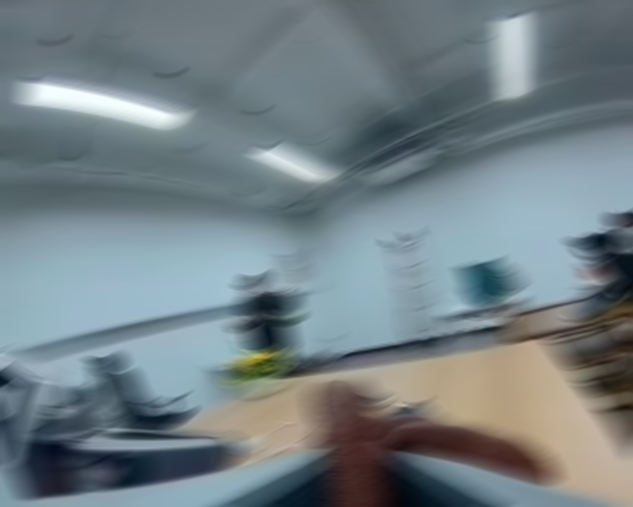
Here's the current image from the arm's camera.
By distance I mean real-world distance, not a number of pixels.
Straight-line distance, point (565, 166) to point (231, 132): 14 feet.
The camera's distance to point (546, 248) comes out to 9 feet.
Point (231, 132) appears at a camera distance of 10 feet.
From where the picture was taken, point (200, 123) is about 9 feet away.
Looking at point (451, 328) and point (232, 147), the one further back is point (232, 147).
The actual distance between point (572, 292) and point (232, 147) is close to 16 feet.
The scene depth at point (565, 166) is 9 feet.
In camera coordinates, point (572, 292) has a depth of 8 feet.
